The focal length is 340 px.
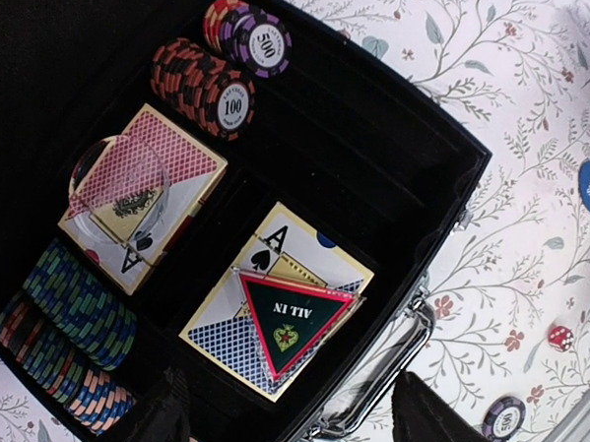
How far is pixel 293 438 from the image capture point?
15.7 centimetres

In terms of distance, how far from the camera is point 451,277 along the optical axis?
0.204 m

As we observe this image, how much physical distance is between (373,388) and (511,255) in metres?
0.135

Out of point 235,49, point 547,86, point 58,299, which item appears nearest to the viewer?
point 58,299

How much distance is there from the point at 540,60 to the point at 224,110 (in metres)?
0.283

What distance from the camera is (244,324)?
6.62 inches

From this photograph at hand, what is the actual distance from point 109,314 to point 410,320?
17.8 centimetres

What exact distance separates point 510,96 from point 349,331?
220 mm

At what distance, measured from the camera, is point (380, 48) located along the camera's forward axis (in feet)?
0.702

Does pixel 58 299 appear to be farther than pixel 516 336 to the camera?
No

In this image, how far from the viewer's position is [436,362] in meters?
0.198

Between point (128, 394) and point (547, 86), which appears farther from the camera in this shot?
point (547, 86)

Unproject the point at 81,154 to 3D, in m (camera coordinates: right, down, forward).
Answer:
(-0.119, -0.037, 0.159)

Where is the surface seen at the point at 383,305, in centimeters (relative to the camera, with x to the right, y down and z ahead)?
(4.5, 4.2, 16.1)

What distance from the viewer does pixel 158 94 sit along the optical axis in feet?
0.560

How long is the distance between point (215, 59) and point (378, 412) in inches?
9.42

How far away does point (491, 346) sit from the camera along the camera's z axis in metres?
0.202

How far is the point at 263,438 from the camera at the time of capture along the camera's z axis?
16.0 cm

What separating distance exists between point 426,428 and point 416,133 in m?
0.169

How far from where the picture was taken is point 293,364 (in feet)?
0.541

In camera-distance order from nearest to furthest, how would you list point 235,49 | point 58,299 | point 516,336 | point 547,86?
point 58,299 < point 235,49 < point 516,336 < point 547,86

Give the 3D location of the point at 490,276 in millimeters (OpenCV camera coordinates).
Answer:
(136, 38, 206)

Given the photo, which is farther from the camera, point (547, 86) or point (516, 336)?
point (547, 86)
